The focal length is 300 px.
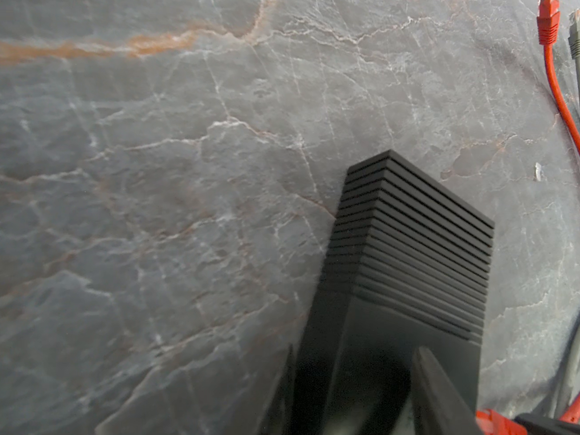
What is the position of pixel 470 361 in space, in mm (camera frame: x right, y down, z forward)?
(67, 50, 104)

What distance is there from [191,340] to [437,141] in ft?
0.469

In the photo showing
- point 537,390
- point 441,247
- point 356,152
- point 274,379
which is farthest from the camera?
point 537,390

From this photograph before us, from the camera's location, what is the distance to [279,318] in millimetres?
109

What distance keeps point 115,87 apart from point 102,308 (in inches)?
2.32

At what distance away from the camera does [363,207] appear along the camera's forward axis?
0.337ft

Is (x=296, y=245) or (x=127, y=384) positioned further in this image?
(x=296, y=245)

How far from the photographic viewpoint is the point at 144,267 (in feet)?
0.316

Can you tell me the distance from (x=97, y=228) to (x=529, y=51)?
31.2cm

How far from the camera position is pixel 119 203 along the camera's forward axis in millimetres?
96

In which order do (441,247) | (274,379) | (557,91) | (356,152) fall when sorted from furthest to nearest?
(557,91) > (356,152) > (441,247) > (274,379)

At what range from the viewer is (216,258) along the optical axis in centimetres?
10.4

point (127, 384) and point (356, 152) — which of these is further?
point (356, 152)

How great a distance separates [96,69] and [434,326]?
0.426 ft

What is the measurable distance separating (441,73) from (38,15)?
174 millimetres

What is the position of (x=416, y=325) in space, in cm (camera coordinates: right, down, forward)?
(4.2, 3.3, 9.6)

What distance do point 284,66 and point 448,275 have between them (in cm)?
10.0

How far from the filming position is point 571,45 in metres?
0.244

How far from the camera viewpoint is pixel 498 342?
15.2 cm

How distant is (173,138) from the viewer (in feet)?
0.338

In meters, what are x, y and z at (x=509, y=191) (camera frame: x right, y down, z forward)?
(0.146, -0.016, 0.176)

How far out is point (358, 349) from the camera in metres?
0.088
